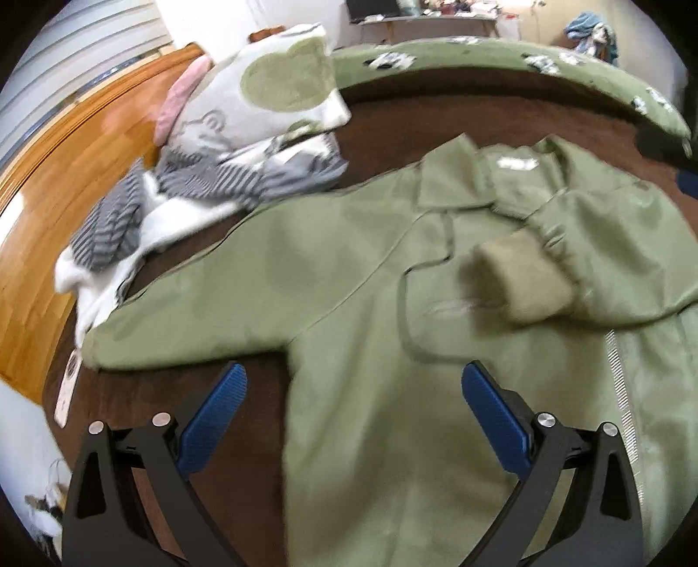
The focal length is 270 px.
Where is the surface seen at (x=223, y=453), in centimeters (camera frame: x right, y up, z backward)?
(-10.9, -14.0, -17.9)

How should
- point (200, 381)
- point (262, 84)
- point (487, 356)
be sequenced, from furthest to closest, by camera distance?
point (262, 84) > point (200, 381) > point (487, 356)

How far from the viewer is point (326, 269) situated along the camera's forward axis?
248mm

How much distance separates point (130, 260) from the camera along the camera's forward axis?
35.7 centimetres

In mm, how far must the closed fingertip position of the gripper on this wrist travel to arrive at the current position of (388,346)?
64

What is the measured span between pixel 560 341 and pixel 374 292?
0.161 meters

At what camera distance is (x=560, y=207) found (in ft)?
0.600

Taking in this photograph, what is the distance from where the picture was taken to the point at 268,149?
0.448m

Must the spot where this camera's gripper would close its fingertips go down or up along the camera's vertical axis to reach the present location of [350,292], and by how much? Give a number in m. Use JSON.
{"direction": "up", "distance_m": 0.032}

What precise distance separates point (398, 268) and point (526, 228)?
124mm

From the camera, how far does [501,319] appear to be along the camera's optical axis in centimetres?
18.5

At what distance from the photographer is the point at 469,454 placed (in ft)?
0.447

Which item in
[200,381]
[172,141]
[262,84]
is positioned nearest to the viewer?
[200,381]

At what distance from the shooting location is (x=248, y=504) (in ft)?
0.487

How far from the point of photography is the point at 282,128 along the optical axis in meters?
0.514

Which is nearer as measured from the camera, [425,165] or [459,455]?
[459,455]

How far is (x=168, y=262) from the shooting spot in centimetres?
37.3

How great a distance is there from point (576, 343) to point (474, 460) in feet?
0.396

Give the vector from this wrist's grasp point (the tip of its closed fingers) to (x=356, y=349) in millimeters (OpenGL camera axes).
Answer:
(4, -8, -55)

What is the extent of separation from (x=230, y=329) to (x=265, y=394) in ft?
0.226

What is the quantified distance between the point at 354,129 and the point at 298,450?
0.532m

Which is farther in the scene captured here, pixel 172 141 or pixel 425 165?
pixel 172 141

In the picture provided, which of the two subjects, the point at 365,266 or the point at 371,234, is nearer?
the point at 365,266

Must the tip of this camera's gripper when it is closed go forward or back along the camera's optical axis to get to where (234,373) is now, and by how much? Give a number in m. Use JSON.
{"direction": "back", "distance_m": 0.032}

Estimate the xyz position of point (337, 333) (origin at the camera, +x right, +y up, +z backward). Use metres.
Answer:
(-0.010, -0.033, -0.195)

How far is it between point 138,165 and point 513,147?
0.683 m

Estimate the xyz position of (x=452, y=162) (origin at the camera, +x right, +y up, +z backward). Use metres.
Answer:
(0.128, 0.160, -0.294)
